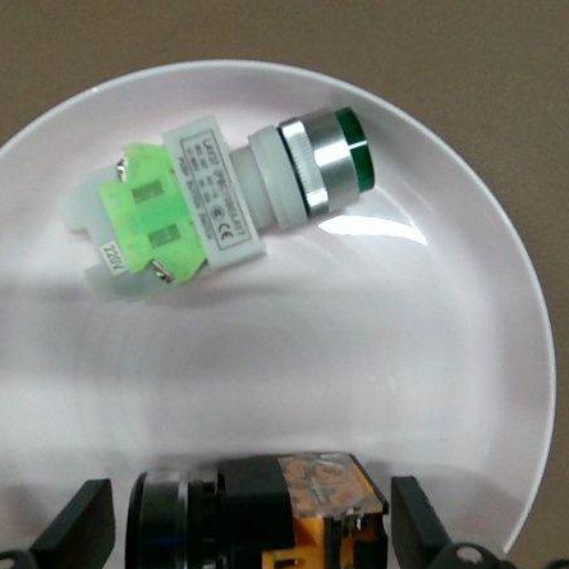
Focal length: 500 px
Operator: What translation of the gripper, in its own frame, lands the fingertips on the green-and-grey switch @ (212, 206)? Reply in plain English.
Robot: The displacement from the fingertips to the green-and-grey switch @ (212, 206) in the end-effector frame is 0.7 cm left, 8.9 cm up and 3.1 cm back.
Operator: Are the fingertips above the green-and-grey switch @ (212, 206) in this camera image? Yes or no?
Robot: No.
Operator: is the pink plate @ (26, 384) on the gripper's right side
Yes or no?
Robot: No
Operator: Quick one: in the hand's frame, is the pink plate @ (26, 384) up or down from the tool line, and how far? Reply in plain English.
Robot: In the end effector frame, the vertical misalignment between the approach axis and the pink plate @ (26, 384) is 3.7 cm up.
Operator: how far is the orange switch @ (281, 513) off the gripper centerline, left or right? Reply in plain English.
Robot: Measured sideways from the fingers, the position of the orange switch @ (281, 513) is 1.0 cm right.
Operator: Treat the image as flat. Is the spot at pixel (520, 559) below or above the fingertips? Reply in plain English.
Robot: The spot at pixel (520, 559) appears below the fingertips in the image.
